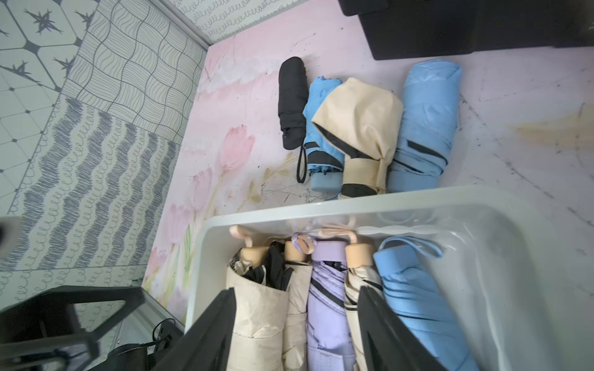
<question>Would moving the gripper 170 mm in its pointing direction leave it still before the light blue fabric umbrella located at (415, 300)?</question>
<answer>no</answer>
<question>The white rounded plastic storage box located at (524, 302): nearer than 200 mm to the end effector's fingertips?</question>
<answer>yes</answer>
<question>Quick one: in the hand's frame, is the light blue fabric umbrella located at (415, 300) up or down from the tool line, and how far, in millimetres? Tell me briefly.</question>
<answer>97 mm down.</answer>
<question>Is the gripper currently to the right of the light blue fabric umbrella located at (415, 300), so that it must move left?</question>
<answer>no</answer>
